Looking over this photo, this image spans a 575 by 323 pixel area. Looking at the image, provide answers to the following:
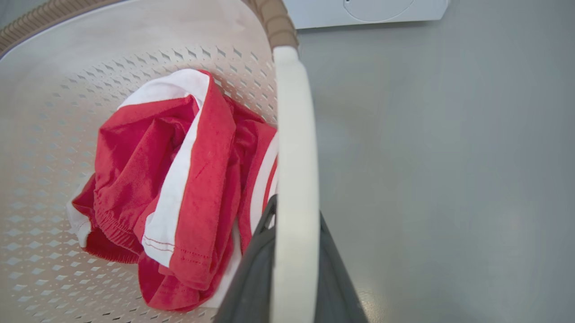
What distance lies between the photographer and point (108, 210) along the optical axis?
0.604 ft

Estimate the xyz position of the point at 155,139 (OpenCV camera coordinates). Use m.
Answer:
(-0.117, -0.035, 0.196)

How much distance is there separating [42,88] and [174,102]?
0.130 metres

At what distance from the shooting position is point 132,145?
0.655ft

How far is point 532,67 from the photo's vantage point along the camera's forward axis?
23.6 centimetres

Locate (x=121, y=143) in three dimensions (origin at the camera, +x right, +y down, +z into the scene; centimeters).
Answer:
(-15.1, -3.1, 19.8)

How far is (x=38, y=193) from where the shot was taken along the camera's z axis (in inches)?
8.64

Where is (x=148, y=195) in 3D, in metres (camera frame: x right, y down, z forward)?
(-0.119, 0.015, 0.188)

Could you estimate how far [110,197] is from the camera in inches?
7.22

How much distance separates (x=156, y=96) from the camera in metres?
0.199

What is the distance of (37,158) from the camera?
21.9 centimetres

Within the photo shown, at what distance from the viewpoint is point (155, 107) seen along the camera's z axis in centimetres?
19.9

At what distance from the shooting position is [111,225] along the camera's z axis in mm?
185
